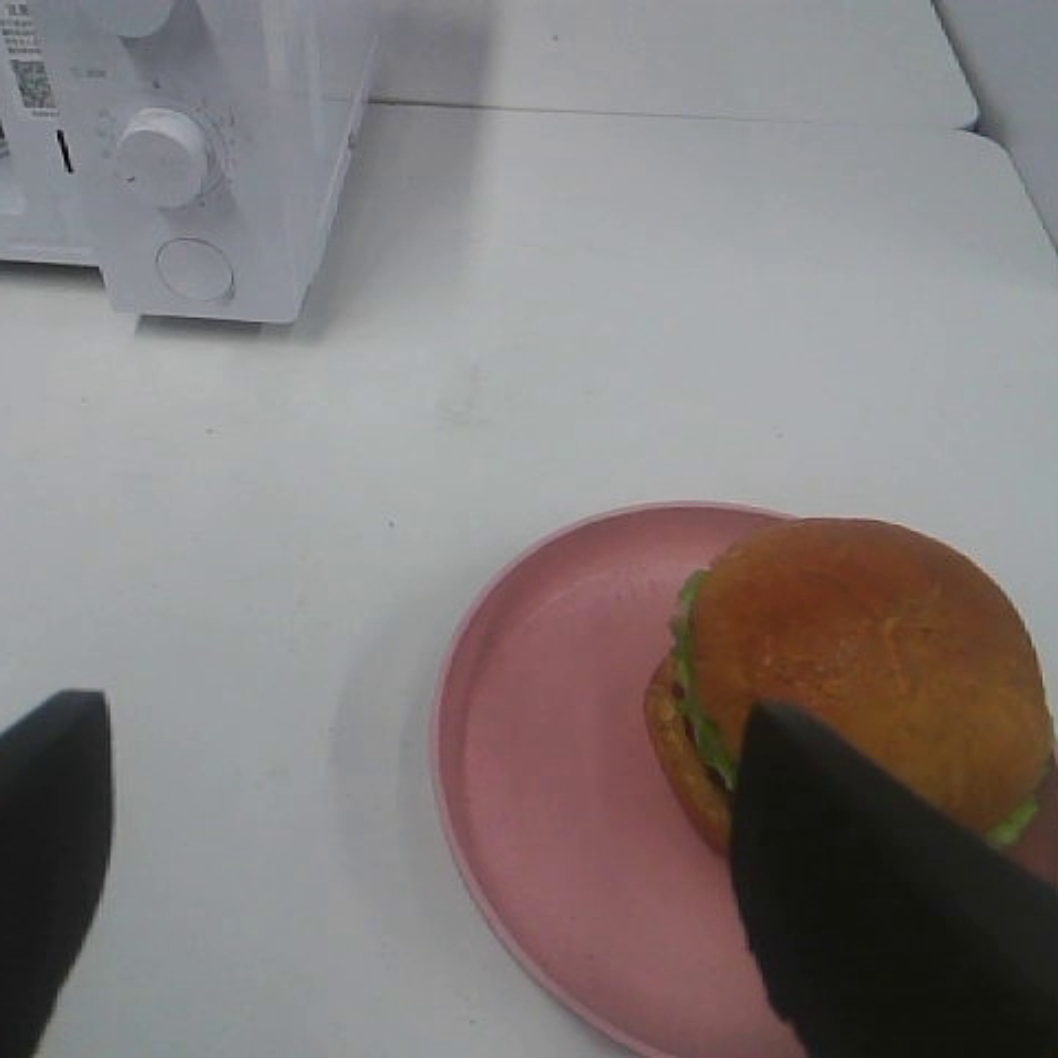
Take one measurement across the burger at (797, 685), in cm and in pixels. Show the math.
Actual size ≈ 11.7 cm
Edge pixels: (651, 682), (1046, 691)
Size in pixels = √((1046 − 651)² + (691 − 682)²) = 395 px
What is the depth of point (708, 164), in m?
0.646
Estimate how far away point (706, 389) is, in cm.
51.6
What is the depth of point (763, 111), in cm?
68.2
